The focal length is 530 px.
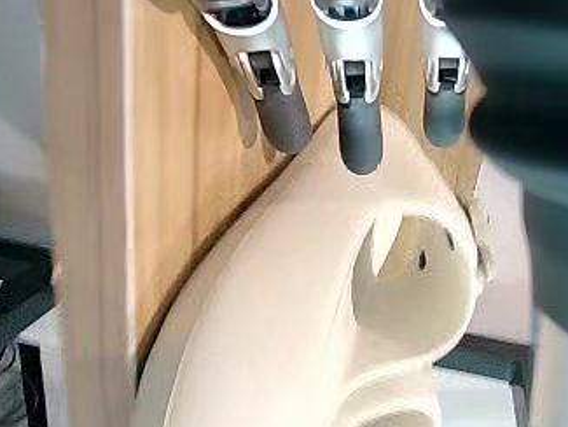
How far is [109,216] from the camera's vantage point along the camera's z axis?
8.1cm

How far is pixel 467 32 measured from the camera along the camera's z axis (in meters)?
0.05

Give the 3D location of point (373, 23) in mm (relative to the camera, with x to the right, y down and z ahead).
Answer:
(18, -38, 105)

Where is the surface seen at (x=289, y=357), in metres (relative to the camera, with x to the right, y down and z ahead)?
(0.001, 0.029, 0.106)

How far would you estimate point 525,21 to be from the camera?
4.4cm

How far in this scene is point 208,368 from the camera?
9.7 centimetres

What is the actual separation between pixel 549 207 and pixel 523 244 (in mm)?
300

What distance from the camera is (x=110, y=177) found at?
0.257 feet

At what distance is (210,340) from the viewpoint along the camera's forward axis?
10.0cm

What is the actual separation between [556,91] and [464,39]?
12 mm

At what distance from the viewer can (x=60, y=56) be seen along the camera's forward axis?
74 mm

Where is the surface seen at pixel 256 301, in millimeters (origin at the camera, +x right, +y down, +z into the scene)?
(-5, 18, 108)

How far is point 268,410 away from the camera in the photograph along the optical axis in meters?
0.10

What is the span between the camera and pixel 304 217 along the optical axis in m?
0.12
